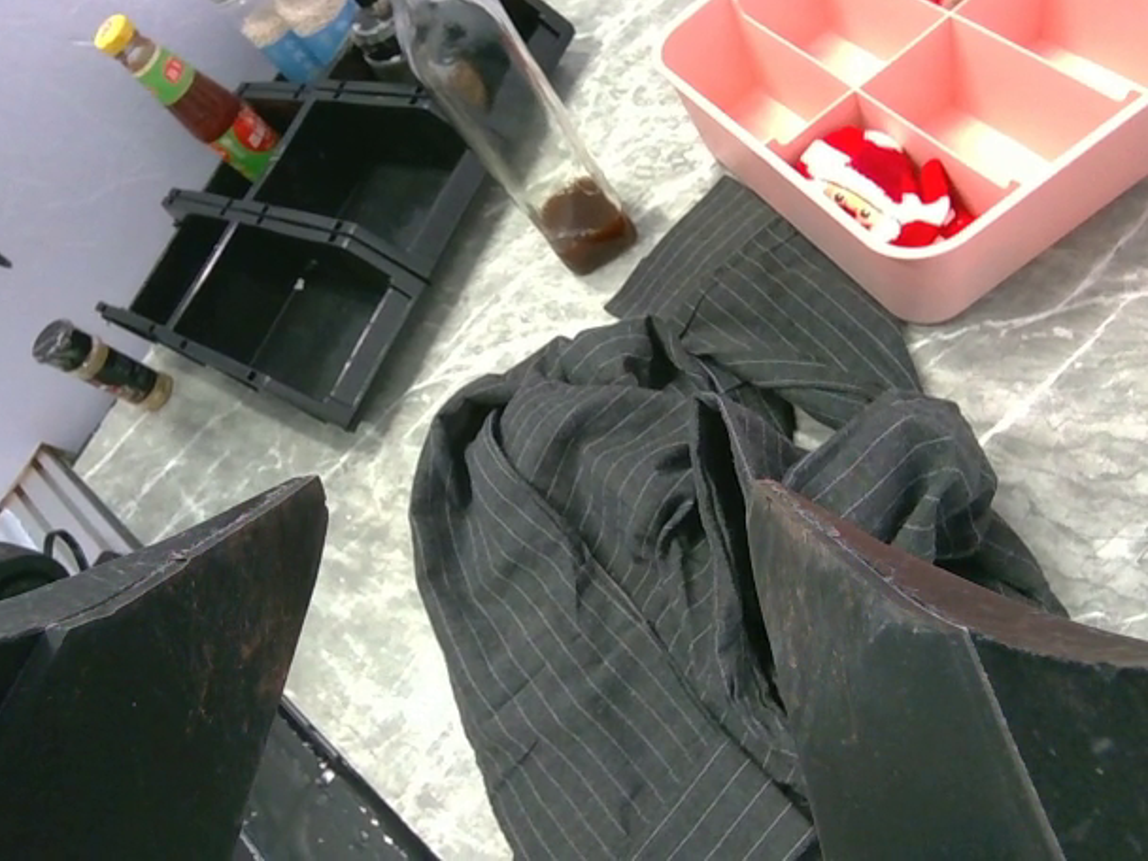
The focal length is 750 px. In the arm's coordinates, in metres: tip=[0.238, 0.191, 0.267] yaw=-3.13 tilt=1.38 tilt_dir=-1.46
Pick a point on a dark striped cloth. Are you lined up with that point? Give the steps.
Dark striped cloth: at (578, 506)
Where the gripper would land if lowered vertically: (803, 668)
Error right in the image ≈ -0.099 m
Error up in the image ≈ 0.085 m
Image right, in the arm's axes = (cos(yaw), sin(yaw)) = (cos(-3.13), sin(-3.13)) = (-1.000, -0.012)
Image up, in the arm's axes = (-sin(yaw), cos(yaw)) = (0.012, -1.000)
Move = error right · image right + error up · image up = -0.099 · (-1.000, -0.012) + 0.085 · (0.012, -1.000) = (0.100, -0.084) m
Goal = tip + move = (0.238, 0.191) + (0.100, -0.084) = (0.338, 0.107) m
Length of the move = √(0.100² + (-0.084)²) = 0.131 m
Lined up (within 0.02 m)? 0.131 ≥ 0.02, so no
